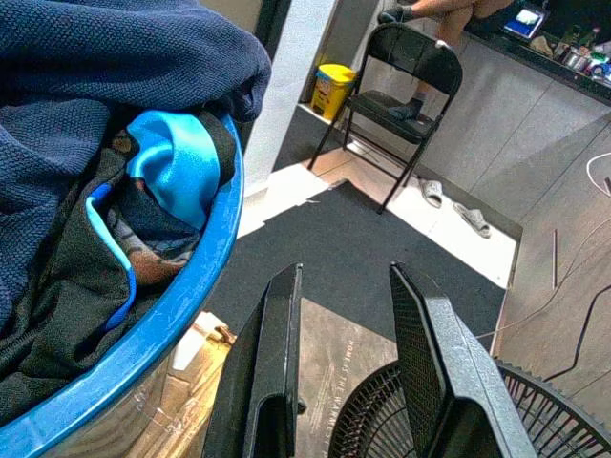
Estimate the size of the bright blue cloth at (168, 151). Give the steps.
Real size ≈ 4.6 cm
Edge pixels: (136, 119), (213, 196)
Size in the image = √((213 - 136)² + (196 - 119)²) = 109 px
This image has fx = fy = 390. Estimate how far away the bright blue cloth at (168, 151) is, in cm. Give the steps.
Depth = focal length × real size / size in the image = 390 × 4.6 / 109 = 16.5 cm
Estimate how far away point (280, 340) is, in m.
0.08
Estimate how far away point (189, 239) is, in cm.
17.6
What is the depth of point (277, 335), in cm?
7.9
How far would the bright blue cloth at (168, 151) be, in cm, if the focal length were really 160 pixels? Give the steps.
Depth = focal length × real size / size in the image = 160 × 4.6 / 109 = 6.8 cm
